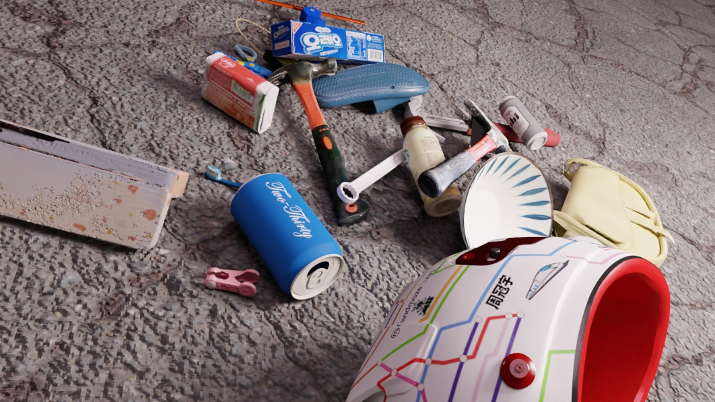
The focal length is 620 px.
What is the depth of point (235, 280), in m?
0.675
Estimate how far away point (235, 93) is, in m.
0.893
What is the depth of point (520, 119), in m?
1.101
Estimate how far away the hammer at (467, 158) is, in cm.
93.0
